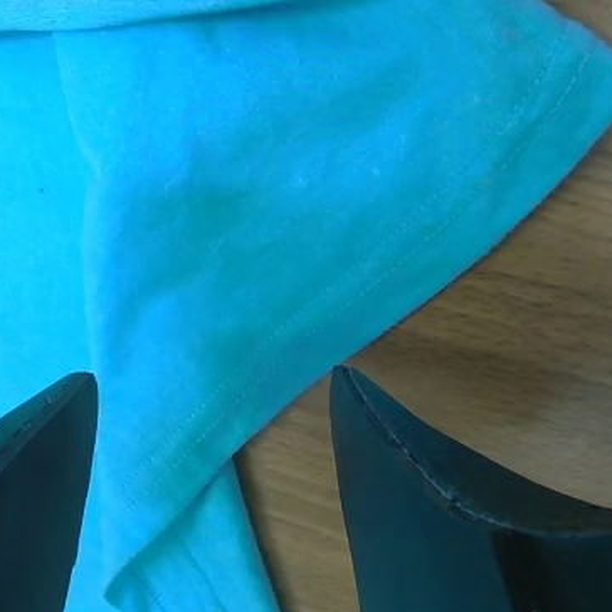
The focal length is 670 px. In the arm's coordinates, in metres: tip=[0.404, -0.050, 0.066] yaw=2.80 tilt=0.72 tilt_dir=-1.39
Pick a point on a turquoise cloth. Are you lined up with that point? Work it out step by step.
Turquoise cloth: at (170, 148)
Going straight down, the gripper lands at: (272, 337)
Error right in the image ≈ -0.027 m
Error up in the image ≈ 0.051 m
Image right, in the arm's axes = (cos(yaw), sin(yaw)) = (cos(2.80), sin(2.80)) = (-0.942, 0.335)
Image up, in the arm's axes = (-sin(yaw), cos(yaw)) = (-0.335, -0.942)
Move = error right * image right + error up * image up = -0.027 * (-0.942, 0.335) + 0.051 * (-0.335, -0.942) = (0.008, -0.057) m
New position = tip + move = (0.404, -0.050) + (0.008, -0.057) = (0.412, -0.107) m
Distance to move = sqrt(0.008^2 + (-0.057)^2) = 0.058 m
Lined up (within 0.02 m)? 0.058 >= 0.02, so no
